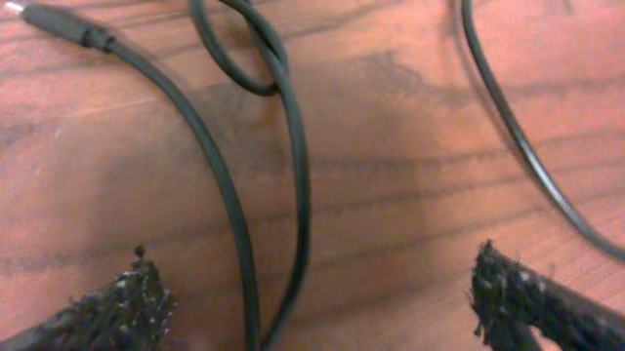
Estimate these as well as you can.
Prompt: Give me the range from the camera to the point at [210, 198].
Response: 11cm.

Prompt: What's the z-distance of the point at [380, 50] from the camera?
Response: 14cm.

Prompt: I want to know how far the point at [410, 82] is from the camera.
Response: 14cm.

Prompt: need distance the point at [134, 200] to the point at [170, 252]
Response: 2cm.

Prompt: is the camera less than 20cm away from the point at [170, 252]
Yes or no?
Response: Yes.

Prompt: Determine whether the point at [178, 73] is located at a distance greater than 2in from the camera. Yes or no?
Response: Yes.

